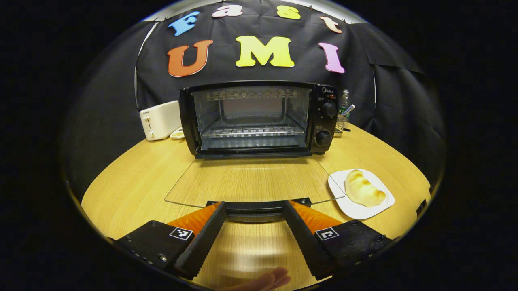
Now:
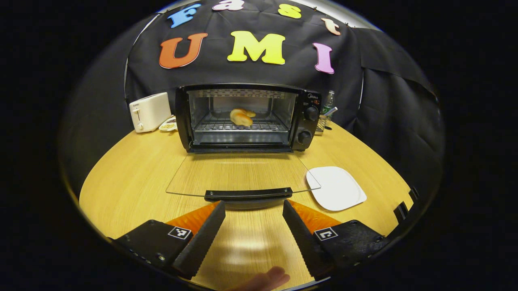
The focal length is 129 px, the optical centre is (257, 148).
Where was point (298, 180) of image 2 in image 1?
[318, 186]
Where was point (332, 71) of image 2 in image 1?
[342, 70]
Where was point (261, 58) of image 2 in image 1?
[270, 62]
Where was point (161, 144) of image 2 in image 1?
[171, 152]
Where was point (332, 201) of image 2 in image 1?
[357, 207]
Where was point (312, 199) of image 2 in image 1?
[336, 208]
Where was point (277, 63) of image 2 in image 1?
[287, 66]
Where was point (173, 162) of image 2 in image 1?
[179, 169]
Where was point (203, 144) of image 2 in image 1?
[211, 149]
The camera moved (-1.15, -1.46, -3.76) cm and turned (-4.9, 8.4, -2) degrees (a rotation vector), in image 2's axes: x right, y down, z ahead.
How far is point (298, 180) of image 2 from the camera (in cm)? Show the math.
Match in image 1: (318, 186)
Lens distortion: too large to triangulate
Depth by eye ≈ 27.8 cm
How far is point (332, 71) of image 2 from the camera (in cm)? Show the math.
Match in image 1: (342, 70)
Lens distortion: too large to triangulate
Depth by eye ≈ 63.6 cm
